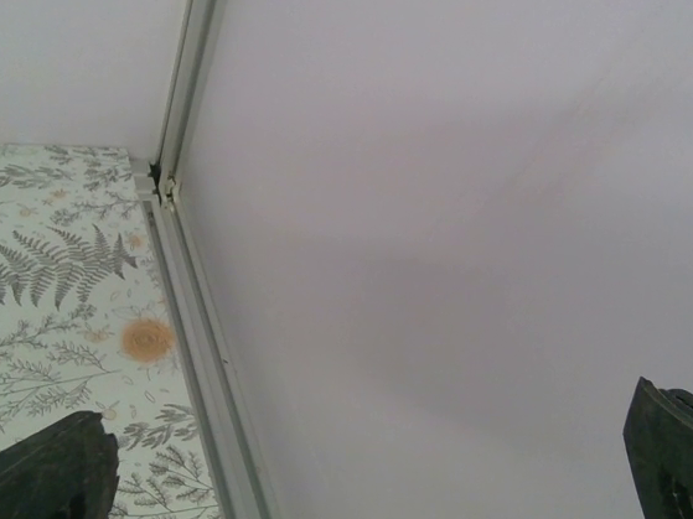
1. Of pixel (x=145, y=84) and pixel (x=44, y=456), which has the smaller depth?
Pixel (x=44, y=456)
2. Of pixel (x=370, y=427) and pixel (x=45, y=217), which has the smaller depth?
Pixel (x=370, y=427)
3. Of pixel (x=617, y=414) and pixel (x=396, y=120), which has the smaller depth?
Pixel (x=617, y=414)
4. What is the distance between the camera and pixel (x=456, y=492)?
29.2 cm
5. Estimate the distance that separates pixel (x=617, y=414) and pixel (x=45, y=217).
54.7 cm
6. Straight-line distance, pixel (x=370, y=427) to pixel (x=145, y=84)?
45.9 cm
